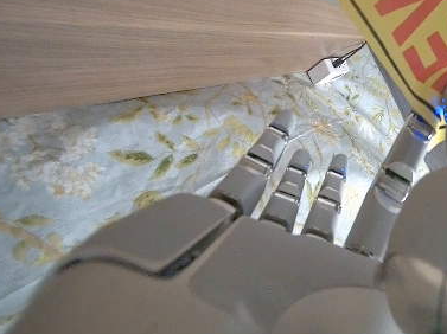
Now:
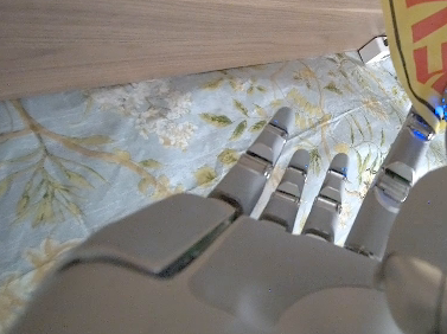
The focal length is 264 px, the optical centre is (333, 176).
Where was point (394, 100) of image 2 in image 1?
[346, 121]
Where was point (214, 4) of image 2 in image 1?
[110, 27]
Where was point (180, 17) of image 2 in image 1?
[63, 42]
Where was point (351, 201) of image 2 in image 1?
hidden
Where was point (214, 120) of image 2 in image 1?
[129, 157]
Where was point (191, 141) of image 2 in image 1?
[96, 186]
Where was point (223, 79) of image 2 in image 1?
[142, 109]
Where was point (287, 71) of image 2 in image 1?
[225, 96]
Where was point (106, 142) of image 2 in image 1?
out of view
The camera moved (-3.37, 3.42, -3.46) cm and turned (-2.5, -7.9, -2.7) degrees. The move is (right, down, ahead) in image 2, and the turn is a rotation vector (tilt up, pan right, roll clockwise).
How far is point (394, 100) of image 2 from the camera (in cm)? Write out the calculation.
In image 1: (346, 121)
Lens distortion: small, but non-square pixels can throw off triangulation
Estimated depth ≈ 87.2 cm
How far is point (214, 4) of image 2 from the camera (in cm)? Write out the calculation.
In image 1: (110, 27)
Lens distortion: small, but non-square pixels can throw off triangulation
Estimated depth ≈ 32.1 cm
